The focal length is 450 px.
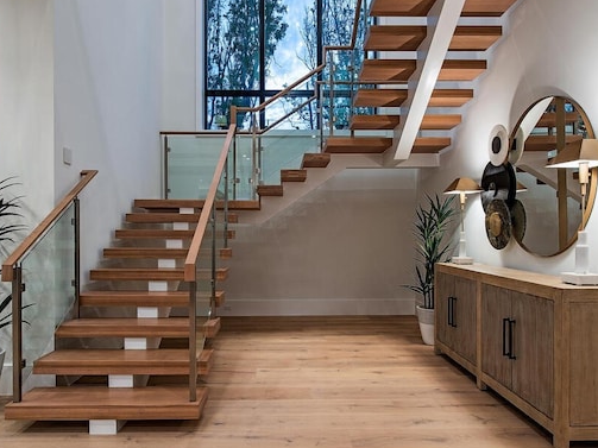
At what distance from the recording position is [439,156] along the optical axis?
5.44 m

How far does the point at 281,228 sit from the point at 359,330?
1.91 metres

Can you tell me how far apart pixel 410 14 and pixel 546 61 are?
115cm

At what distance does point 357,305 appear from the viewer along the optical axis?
250 inches

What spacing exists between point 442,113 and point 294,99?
8.56 ft

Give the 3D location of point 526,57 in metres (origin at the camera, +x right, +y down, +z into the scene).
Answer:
(1.76, -1.29, 3.59)

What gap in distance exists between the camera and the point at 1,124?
3272 millimetres

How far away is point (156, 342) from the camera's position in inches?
131

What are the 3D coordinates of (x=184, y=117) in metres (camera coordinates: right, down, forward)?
(-1.75, -1.63, 6.91)

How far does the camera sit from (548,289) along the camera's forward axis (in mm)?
2493

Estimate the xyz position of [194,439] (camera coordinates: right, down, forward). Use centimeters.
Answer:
(-60, 123, 254)

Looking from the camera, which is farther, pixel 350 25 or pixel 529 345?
pixel 350 25

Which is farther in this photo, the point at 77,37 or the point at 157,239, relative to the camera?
the point at 157,239

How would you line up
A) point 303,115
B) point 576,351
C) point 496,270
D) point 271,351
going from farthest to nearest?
1. point 303,115
2. point 271,351
3. point 496,270
4. point 576,351

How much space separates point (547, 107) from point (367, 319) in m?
3.53

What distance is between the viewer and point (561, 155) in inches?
104

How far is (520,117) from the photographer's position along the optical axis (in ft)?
11.9

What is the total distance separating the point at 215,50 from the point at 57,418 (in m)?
6.26

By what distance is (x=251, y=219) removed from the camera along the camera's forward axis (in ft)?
17.6

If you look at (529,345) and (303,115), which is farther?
(303,115)

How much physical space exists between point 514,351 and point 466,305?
2.55 feet

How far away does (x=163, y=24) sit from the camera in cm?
689

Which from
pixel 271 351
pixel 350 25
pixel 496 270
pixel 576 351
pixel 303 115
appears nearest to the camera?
pixel 576 351
